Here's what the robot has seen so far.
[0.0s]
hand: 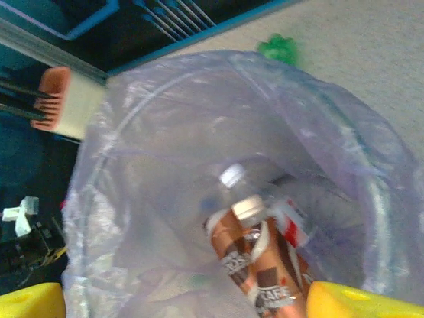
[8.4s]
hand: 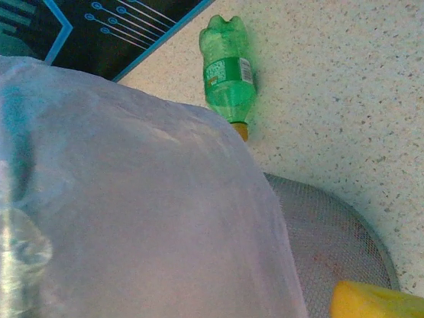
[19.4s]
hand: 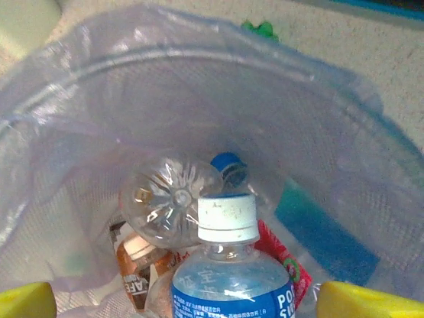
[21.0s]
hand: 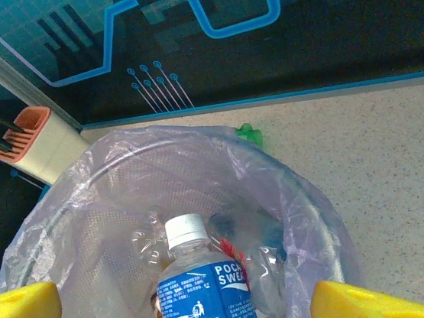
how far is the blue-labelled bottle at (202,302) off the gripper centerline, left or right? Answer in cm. right 1.2 centimetres
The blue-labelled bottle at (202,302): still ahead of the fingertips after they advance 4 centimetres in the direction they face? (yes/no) yes
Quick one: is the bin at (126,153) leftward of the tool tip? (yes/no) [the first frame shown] yes
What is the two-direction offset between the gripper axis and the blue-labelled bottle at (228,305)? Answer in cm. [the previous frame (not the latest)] right 1.9 centimetres and down 3.2 centimetres
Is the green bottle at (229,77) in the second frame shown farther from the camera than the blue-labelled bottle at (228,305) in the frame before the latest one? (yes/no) yes
